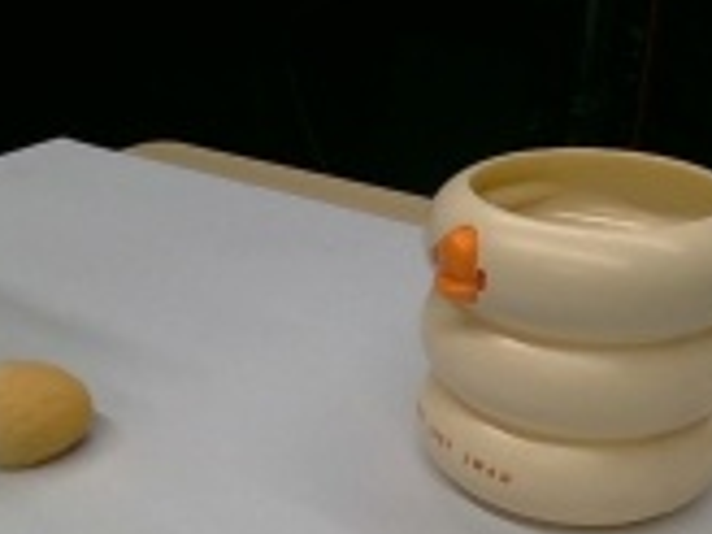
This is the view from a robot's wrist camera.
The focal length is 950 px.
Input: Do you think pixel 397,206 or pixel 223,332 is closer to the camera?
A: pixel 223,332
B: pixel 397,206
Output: A
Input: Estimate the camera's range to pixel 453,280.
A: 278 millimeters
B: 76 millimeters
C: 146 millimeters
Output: A
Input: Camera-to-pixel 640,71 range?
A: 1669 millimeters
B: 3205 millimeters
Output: A
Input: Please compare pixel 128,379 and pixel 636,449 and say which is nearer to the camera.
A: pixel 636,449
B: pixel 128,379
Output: A
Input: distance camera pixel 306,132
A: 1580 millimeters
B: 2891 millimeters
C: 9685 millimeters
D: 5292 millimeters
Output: A
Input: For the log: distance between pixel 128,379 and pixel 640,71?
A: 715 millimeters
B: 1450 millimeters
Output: B
